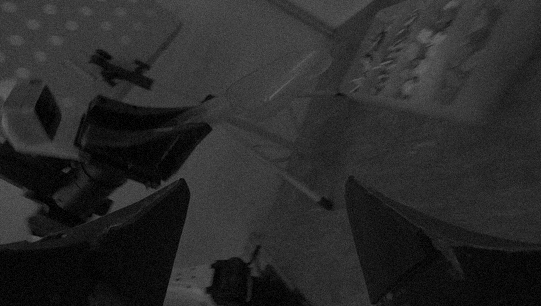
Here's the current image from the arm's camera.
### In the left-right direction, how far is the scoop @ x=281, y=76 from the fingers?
right by 14 millimeters

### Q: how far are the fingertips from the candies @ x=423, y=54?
372 millimeters

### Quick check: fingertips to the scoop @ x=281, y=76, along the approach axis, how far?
152 millimeters

